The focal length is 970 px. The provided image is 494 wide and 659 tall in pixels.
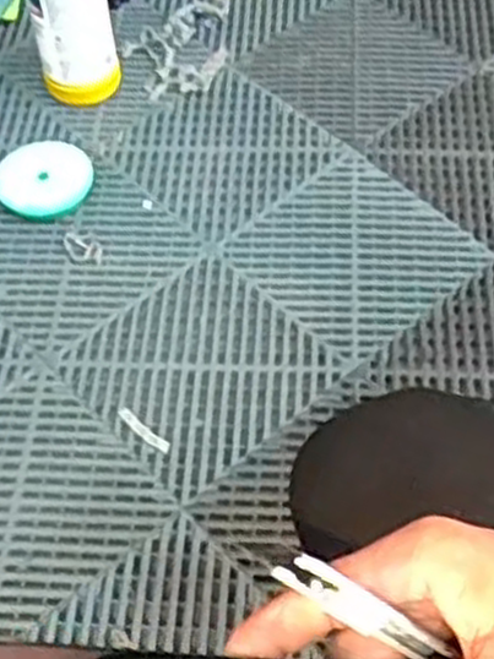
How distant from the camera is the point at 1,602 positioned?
2.445 ft

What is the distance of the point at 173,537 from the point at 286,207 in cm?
36.8

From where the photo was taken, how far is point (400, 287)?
913 millimetres

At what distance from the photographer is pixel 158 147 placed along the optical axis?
3.380 feet

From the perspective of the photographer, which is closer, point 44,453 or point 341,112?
point 44,453

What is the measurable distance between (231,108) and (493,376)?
425mm

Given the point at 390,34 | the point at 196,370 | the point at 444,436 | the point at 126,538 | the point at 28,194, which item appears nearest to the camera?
the point at 444,436

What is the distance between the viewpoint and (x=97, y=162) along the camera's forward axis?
101.4 cm

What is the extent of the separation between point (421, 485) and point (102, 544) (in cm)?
40.6

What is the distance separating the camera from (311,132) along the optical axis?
103.2 cm

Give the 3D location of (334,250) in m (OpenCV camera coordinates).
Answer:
(0.085, -0.076, 0.941)

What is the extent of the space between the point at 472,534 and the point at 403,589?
3.0 centimetres

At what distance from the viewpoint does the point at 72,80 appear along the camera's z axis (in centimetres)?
103.4

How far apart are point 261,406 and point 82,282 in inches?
8.61

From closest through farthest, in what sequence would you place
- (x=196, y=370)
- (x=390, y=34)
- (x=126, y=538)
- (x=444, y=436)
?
(x=444, y=436) < (x=126, y=538) < (x=196, y=370) < (x=390, y=34)

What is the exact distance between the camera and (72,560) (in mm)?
765

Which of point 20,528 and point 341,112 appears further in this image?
point 341,112

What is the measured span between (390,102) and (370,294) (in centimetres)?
26.3

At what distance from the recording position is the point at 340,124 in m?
1.035

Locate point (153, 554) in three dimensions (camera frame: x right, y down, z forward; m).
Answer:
(-0.074, 0.179, 0.765)

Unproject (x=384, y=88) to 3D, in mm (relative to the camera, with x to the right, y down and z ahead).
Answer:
(151, -264, 1070)

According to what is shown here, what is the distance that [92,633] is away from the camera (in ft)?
2.401

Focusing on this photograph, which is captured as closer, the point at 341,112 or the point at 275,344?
the point at 275,344
